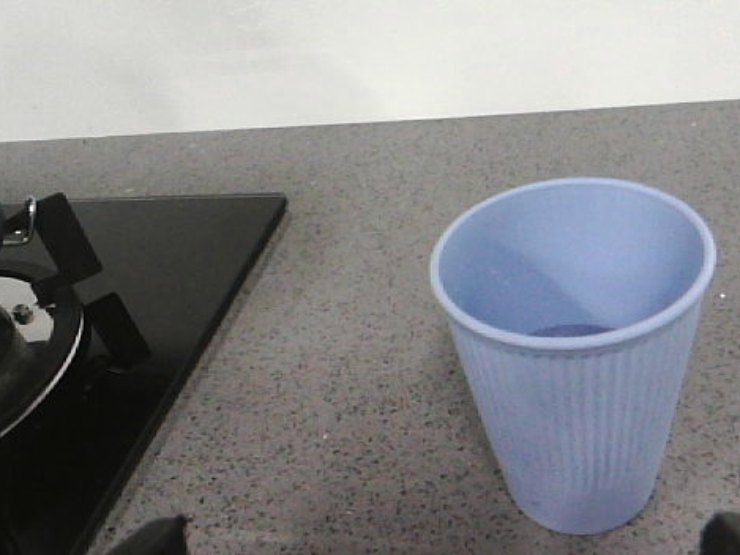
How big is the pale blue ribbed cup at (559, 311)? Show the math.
Physical span ≈ 11.3 cm
Edge pixels: (510, 492), (596, 178)
Span in the image = √((596 − 510)² + (492 − 178)²) = 326 px
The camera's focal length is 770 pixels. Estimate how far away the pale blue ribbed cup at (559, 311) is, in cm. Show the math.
Depth = focal length × physical span ÷ span in the image = 770 × 11.3 ÷ 326 = 26.7 cm
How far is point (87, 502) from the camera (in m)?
0.32
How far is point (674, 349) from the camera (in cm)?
21.6
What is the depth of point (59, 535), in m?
0.31
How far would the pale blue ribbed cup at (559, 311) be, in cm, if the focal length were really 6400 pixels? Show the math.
Depth = focal length × physical span ÷ span in the image = 6400 × 11.3 ÷ 326 = 221.8 cm
